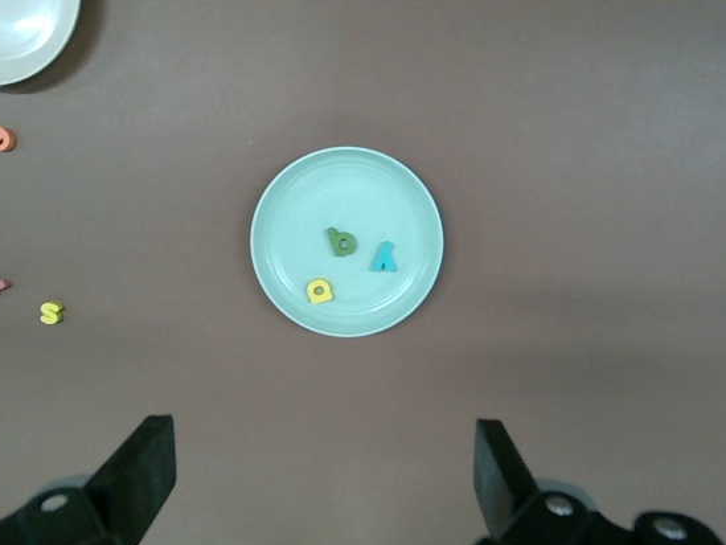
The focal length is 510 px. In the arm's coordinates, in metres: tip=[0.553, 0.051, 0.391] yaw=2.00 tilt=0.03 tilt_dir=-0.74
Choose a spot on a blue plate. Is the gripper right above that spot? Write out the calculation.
Blue plate: at (357, 192)
Spot straight below the gripper: (359, 253)
Error right in the picture ≈ -0.001 m
Error up in the picture ≈ 0.065 m
Picture right, in the arm's axes = (cos(yaw), sin(yaw)) = (cos(2.00), sin(2.00)) = (-0.416, 0.909)
Picture up, in the arm's axes = (-sin(yaw), cos(yaw)) = (-0.909, -0.416)
Move = error right * picture right + error up * picture up = -0.001 * (-0.416, 0.909) + 0.065 * (-0.909, -0.416) = (-0.059, -0.028) m
Goal = tip + move = (0.553, 0.051) + (-0.059, -0.028) = (0.494, 0.023) m
Length of the move = sqrt((-0.059)^2 + (-0.028)^2) = 0.065 m
Lined up (within 0.02 m)? 0.065 >= 0.02, so no
